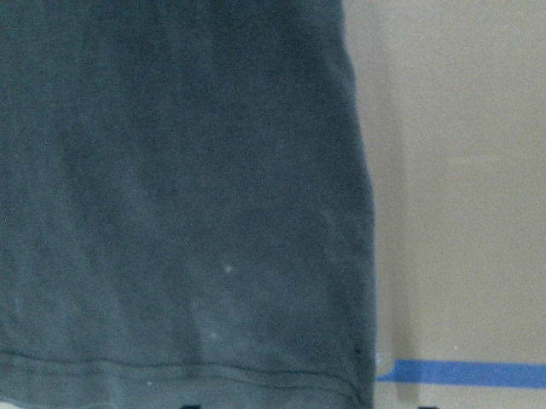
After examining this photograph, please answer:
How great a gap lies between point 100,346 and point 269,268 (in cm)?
8.7

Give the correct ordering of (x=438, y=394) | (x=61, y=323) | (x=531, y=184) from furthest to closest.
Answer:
1. (x=61, y=323)
2. (x=438, y=394)
3. (x=531, y=184)

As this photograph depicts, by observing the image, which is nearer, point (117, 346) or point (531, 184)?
point (531, 184)

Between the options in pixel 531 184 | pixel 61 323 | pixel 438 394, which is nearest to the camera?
pixel 531 184

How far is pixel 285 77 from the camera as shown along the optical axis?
0.137 metres

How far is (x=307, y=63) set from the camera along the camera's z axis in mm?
135

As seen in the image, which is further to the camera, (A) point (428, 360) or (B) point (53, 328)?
(B) point (53, 328)

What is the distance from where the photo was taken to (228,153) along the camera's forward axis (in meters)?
0.146

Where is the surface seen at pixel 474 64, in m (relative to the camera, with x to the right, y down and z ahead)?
(0.065, -0.045, 0.129)

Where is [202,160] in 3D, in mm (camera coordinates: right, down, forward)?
(-27, -16, 148)

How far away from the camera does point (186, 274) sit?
15.9 cm

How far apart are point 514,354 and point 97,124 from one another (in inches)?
7.09

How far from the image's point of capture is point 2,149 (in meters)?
0.161

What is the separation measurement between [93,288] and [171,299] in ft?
0.117

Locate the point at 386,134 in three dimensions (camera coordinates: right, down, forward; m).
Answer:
(0.039, -0.024, 0.137)

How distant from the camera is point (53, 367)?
18.1 centimetres

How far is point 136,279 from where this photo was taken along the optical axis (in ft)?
0.537

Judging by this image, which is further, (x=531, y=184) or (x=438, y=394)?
(x=438, y=394)

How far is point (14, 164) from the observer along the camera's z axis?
162 mm

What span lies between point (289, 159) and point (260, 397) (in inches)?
3.90

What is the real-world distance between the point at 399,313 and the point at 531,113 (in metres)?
0.083

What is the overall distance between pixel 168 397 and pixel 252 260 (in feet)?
0.250

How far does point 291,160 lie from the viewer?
0.466ft
